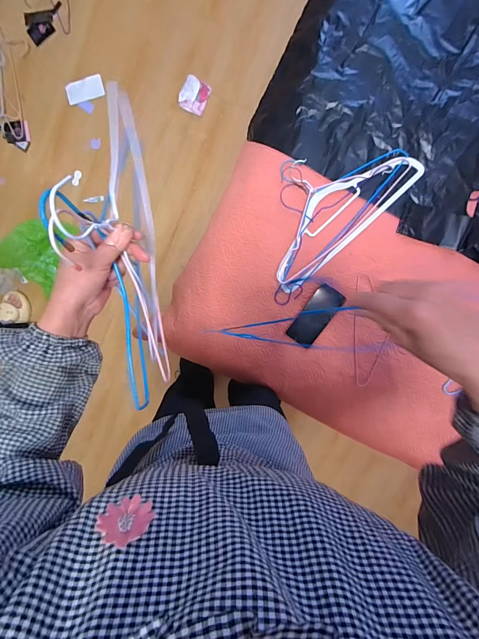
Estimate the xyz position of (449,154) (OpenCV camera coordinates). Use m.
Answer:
(0.478, -0.376, 0.727)

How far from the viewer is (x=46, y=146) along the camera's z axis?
133.1 cm

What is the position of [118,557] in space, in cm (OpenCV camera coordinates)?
(-7.5, 14.8, 19.8)

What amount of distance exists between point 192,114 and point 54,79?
1.852 ft

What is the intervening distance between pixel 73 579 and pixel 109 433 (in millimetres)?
1482

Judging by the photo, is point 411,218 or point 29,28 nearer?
point 411,218

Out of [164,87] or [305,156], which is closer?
[305,156]

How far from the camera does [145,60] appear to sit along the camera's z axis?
1225 mm

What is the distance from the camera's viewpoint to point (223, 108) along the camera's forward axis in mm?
1233

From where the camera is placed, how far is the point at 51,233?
27.8cm

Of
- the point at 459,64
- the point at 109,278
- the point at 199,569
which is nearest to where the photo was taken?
the point at 199,569

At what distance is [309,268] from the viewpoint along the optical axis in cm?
77.2

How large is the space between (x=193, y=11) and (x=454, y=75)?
99.8 centimetres

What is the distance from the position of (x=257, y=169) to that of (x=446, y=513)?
0.75 metres

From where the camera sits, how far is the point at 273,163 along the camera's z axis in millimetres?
763

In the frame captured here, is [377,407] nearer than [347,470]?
Yes

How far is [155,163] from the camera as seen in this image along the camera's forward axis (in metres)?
1.26

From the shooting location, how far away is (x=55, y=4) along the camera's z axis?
123.3 centimetres

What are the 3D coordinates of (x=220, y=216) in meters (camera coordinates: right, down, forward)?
(-0.050, -0.273, 0.841)

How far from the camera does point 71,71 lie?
125.4 centimetres

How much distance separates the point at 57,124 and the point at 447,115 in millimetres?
1391

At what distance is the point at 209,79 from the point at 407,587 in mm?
1521

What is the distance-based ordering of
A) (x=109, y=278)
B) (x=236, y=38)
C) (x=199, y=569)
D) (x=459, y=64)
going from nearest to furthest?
(x=199, y=569) < (x=109, y=278) < (x=459, y=64) < (x=236, y=38)
